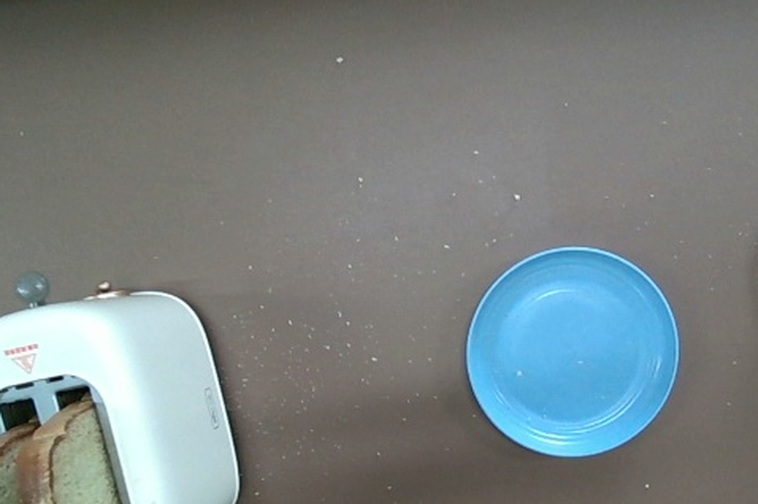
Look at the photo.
Query: If each half of the frame held a separate inventory, which half's inventory, right or left, would contain the toaster?
Result: left
Query: Would the toaster be cut away before the middle if you cropped the photo bit by bit from its left side?
Result: yes
Query: Suppose someone pokes the blue plate seen at (x=573, y=351) so it slides right in the picture; does it go away from the centre or toward the centre of the frame?
Result: away from the centre
